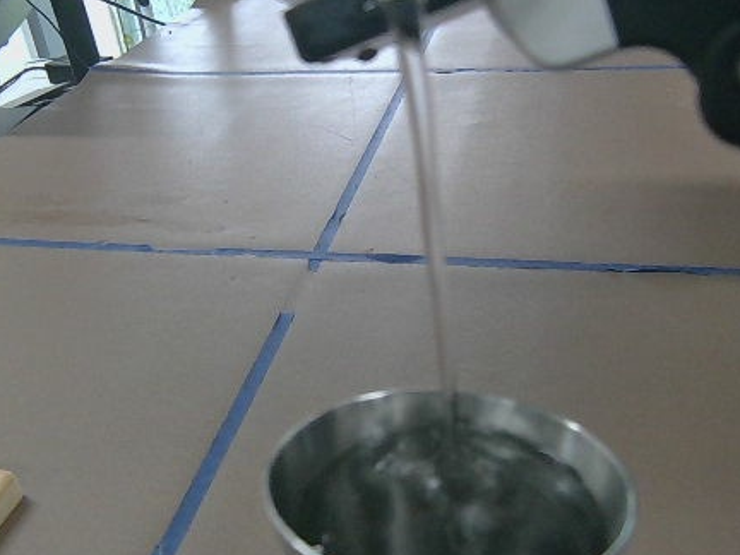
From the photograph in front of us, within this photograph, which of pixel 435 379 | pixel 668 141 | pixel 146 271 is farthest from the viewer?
pixel 668 141

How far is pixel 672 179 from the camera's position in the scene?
626 millimetres

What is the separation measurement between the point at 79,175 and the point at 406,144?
300mm

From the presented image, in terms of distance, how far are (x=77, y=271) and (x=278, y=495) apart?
0.517m

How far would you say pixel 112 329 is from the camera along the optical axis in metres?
0.514

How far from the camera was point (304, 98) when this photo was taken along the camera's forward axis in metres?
0.853

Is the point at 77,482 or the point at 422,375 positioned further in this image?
the point at 422,375

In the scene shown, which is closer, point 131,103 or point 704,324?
point 704,324

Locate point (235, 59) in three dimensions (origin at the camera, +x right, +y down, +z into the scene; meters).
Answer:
(-0.167, -0.271, 0.994)

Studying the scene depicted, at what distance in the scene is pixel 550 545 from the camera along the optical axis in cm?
11.9

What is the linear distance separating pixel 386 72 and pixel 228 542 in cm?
64.8

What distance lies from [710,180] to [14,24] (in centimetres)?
88.7

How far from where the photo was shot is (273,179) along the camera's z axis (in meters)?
0.688

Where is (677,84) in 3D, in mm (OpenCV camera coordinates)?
(304, -191, 794)

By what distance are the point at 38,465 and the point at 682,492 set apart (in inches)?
12.63

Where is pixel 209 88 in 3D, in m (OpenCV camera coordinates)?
(-0.182, -0.215, 0.907)

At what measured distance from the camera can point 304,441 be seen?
11.4cm

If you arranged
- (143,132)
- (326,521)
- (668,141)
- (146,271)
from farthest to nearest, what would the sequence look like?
(143,132)
(668,141)
(146,271)
(326,521)

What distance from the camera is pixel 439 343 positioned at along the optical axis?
471mm

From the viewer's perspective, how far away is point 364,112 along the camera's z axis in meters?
0.804

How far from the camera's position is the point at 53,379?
474 mm

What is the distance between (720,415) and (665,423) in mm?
29

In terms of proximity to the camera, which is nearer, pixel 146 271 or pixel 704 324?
pixel 704 324
